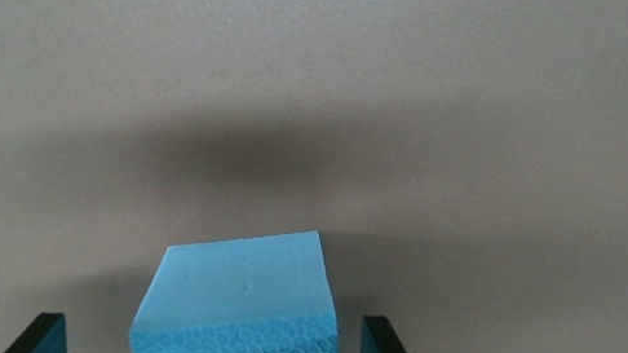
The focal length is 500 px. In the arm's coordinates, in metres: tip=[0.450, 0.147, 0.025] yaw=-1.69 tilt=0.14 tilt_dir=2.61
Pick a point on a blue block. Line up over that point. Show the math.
Blue block: at (240, 344)
Going straight down, the gripper lands at: (215, 325)
Error right in the image ≈ 0.011 m
Error up in the image ≈ 0.016 m (as if seen from straight overhead; perspective puts the point's pixel below the landing spot)
Image right, in the arm's axes = (cos(yaw), sin(yaw)) = (cos(-1.69), sin(-1.69)) = (-0.119, -0.993)
Image up, in the arm's axes = (-sin(yaw), cos(yaw)) = (0.993, -0.119)
Move = error right × image right + error up × image up = 0.011 × (-0.119, -0.993) + 0.016 × (0.993, -0.119) = (0.015, -0.013) m
New position = tip + move = (0.450, 0.147) + (0.015, -0.013) = (0.465, 0.134) m
Distance to move = √(0.015² + (-0.013)²) = 0.01985 m
Lined up to begin with (within 0.02 m)? 0.01985 < 0.02, so yes
